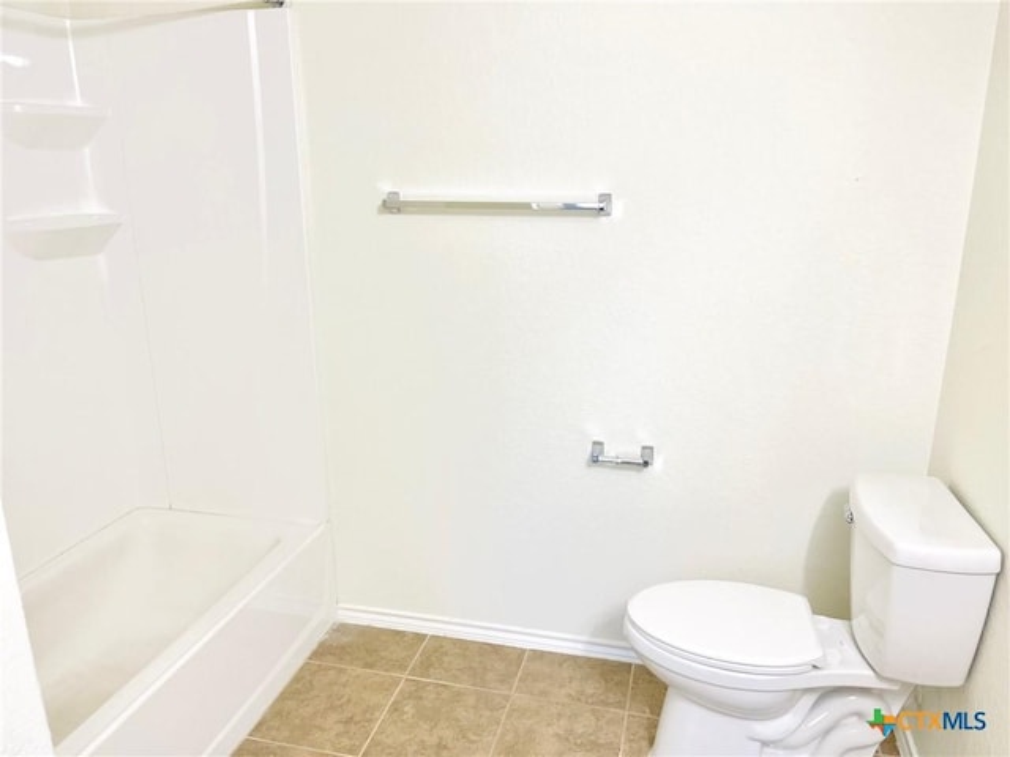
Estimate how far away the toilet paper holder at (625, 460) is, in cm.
203.7
